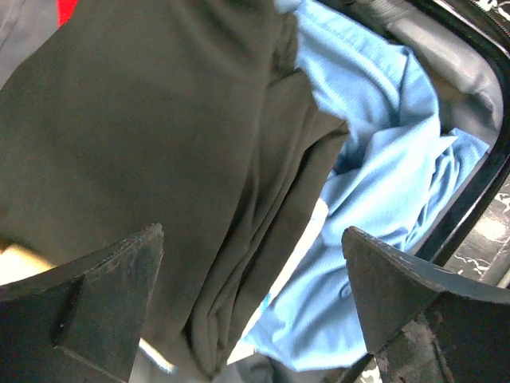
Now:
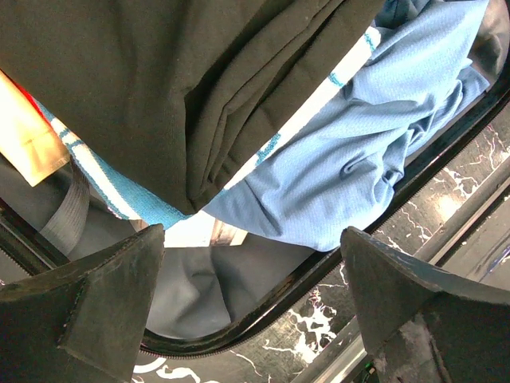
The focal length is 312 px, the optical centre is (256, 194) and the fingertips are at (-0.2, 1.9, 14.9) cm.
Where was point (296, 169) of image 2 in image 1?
[298, 303]
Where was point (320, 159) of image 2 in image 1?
[316, 290]
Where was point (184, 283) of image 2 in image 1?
out of view
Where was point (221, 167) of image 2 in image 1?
[228, 333]
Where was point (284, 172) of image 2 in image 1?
[287, 310]
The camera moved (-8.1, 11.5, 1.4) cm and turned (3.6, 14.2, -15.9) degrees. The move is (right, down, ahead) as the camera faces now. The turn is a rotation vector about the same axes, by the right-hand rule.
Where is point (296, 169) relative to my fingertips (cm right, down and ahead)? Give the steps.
Match in image 1: (298, 303)
Lens distortion: small
With the camera's turn undone = (298, 303) rotated by (-3.6, -14.2, 15.9) degrees = (186, 323)
Parallax in y = 323 - 169 = 154 px
Pixels from centre = 323 - 194 = 129 px
Depth = (focal length * move down - pixels from centre * move ahead) / parallax = (312 * 11.5 - 129 * 1.4) / 154 = (3588 - 180.6) / 154 = 3407.4 / 154 = 22.1 cm
Right of the camera = (x - centre x) * depth / focal length = (296 - 256) * 22.1 / 312 = 2.8 cm
Down from the camera = (y - centre y) * depth / focal length = (169 - 194) * 22.1 / 312 = -1.8 cm
Offset = (right, down, depth) - fingertips = (2.8, -1.8, 22.1) - (-0.2, 1.9, 14.9) = (3.0, -3.7, 7.2) cm
Between the fingers? no
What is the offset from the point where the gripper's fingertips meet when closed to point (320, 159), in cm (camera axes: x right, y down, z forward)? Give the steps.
Match in image 1: (316, 290)
Lens distortion: small
With the camera's turn undone = (316, 290) rotated by (-3.6, -14.2, 15.9) degrees = (208, 313)
Parallax in y = 313 - 159 = 154 px
Pixels from centre = 313 - 194 = 119 px
Depth = (focal length * move down - pixels from centre * move ahead) / parallax = (312 * 11.5 - 119 * 1.4) / 154 = (3588 - 166.6) / 154 = 3421.4 / 154 = 22.2 cm
Right of the camera = (x - centre x) * depth / focal length = (320 - 256) * 22.2 / 312 = 4.6 cm
Down from the camera = (y - centre y) * depth / focal length = (159 - 194) * 22.2 / 312 = -2.5 cm
Offset = (right, down, depth) - fingertips = (4.6, -2.5, 22.2) - (-0.2, 1.9, 14.9) = (4.8, -4.4, 7.3) cm
Between the fingers? no
